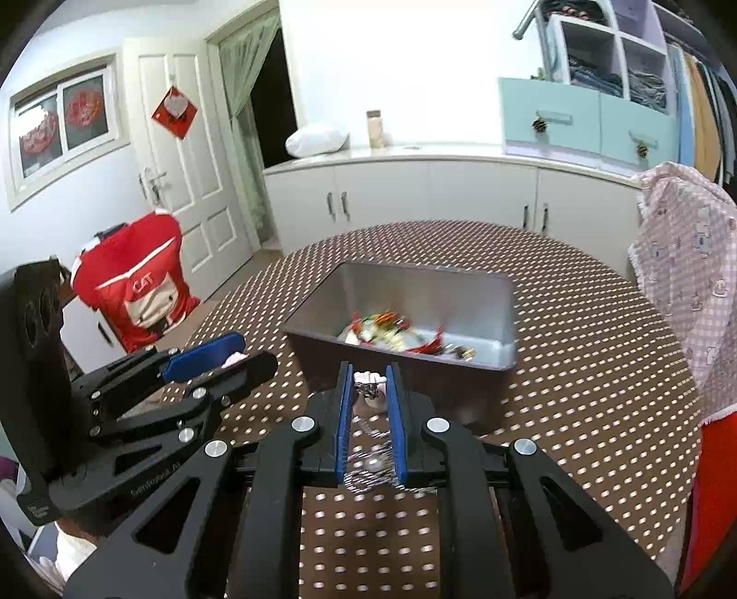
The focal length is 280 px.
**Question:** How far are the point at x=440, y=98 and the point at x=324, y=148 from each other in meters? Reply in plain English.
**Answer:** My estimate is 0.627 metres.

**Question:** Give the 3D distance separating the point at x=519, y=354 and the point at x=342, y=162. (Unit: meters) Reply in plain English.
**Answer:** It comes to 0.998 metres.

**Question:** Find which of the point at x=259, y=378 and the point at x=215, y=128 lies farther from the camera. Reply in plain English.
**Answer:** The point at x=215, y=128.

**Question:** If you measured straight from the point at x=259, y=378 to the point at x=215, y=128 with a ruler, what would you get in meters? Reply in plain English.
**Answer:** Estimated: 2.297 metres.

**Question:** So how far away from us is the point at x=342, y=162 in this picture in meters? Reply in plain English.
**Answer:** About 1.000 metres from the camera.

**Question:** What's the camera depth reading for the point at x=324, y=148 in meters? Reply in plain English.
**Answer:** The depth is 1.290 metres.

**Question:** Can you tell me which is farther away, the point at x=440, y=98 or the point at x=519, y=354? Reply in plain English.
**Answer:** The point at x=440, y=98 is further.

